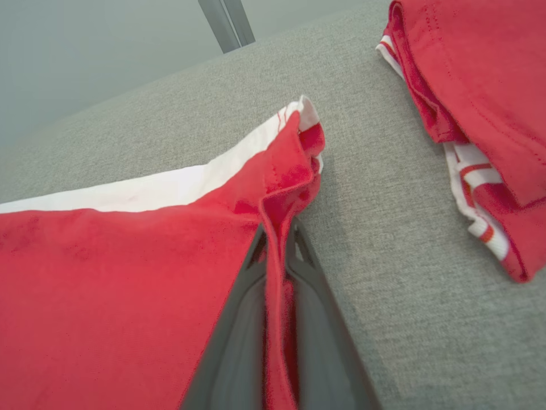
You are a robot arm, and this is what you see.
What is the depth value of the spot at pixel (67, 177), in millimetres? Roughly 248 mm.
Assess if the spot at pixel (429, 83) is at a larger distance from the camera than the spot at pixel (289, 248). Write 1 for yes and 0 for no. 1
Estimate how far from the lens the spot at pixel (308, 275) is. Use millimetres. The spot at pixel (308, 275) sits about 76 mm away.
Which is closer: the spot at pixel (313, 326), the spot at pixel (282, 77)? Closer: the spot at pixel (313, 326)
What depth would a depth sensor at the camera report for the spot at pixel (425, 230), in millimetres? Its depth is about 127 mm.
Report the point-to-point distance between the spot at pixel (429, 83) and the spot at pixel (289, 248). Use millimetres. My estimate is 121 mm.
